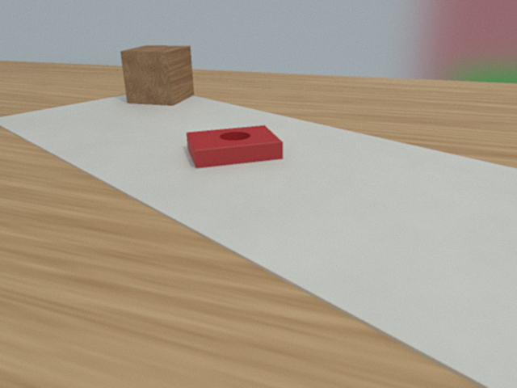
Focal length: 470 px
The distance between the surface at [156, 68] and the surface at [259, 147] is 0.228m.
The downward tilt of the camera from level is 24 deg.
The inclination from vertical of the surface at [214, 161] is 0 deg.
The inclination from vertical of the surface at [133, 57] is 0 deg.
